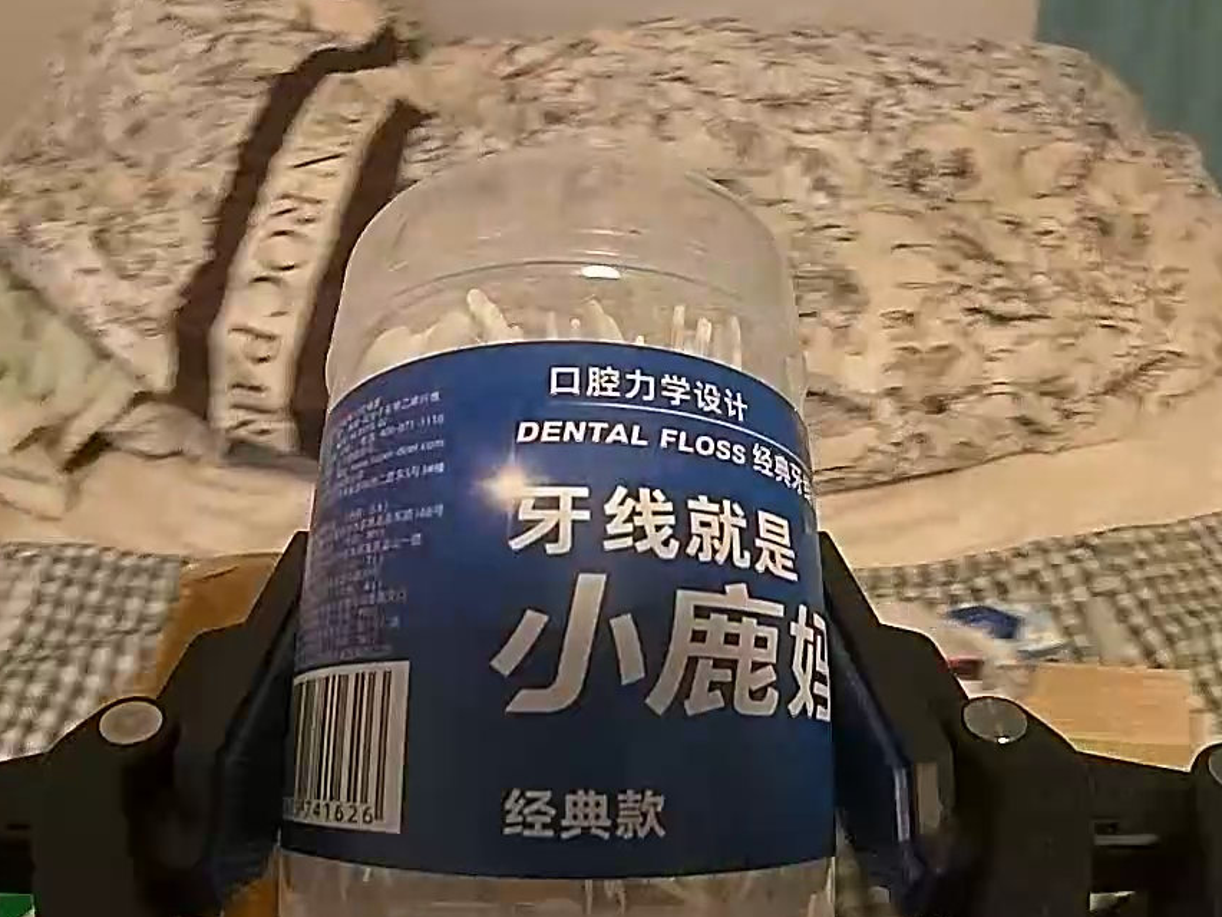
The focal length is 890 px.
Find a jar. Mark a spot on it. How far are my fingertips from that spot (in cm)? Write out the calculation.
Where the fingertips would meet: at (556, 557), depth ≈ 13.1 cm
Jar: at (564, 646), depth ≈ 7.1 cm
Forward = object depth − fingertip depth = 7.1 − 13.1 = -6.0 cm
Right of the fingertips ≈ 0.1 cm
Down from the fingertips ≈ -0.8 cm
Total distance = √(forward² + right² + down²) = √((-6.0)² + 0.1² + (-0.8)²) = 6.1 cm
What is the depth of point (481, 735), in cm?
6.7
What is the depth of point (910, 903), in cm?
6.1
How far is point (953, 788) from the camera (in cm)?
6.7
